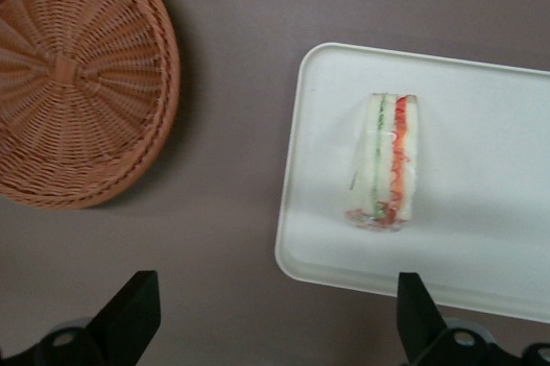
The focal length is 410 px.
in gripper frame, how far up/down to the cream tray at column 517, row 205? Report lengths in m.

The up/down offset of the cream tray at column 517, row 205 from the tool axis, in gripper coordinates, is 0.056 m down.

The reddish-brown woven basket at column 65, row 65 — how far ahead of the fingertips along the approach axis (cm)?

Roughly 30.4 cm ahead of the tips.

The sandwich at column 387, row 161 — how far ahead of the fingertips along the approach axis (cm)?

Roughly 21.2 cm ahead of the tips.

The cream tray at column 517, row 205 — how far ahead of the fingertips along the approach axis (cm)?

Roughly 26.4 cm ahead of the tips.

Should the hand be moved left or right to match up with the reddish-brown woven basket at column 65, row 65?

That's left.

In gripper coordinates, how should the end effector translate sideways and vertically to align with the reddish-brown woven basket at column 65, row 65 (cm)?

Move 25.9 cm to the left and 9.5 cm up.

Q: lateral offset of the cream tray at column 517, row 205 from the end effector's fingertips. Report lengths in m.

0.235 m to the right, roughly.

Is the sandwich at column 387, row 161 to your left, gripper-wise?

no

